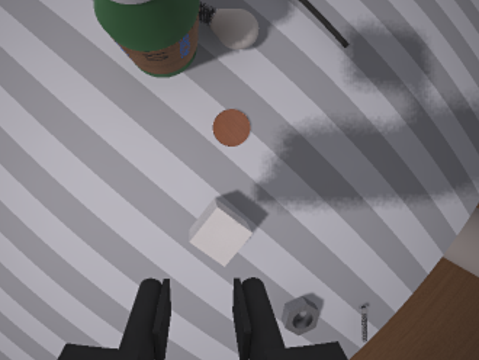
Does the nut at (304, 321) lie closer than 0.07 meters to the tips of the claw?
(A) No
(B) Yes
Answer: (A) No
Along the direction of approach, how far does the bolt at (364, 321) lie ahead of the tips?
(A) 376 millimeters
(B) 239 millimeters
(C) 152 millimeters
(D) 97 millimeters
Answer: (D) 97 millimeters
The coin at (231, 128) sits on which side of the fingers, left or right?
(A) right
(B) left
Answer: (A) right
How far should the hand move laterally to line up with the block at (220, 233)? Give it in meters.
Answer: right by 0.011 meters
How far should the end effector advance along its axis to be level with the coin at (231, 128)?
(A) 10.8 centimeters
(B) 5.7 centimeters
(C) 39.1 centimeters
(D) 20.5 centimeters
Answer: (A) 10.8 centimeters
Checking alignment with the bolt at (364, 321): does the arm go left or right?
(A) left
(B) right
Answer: (B) right
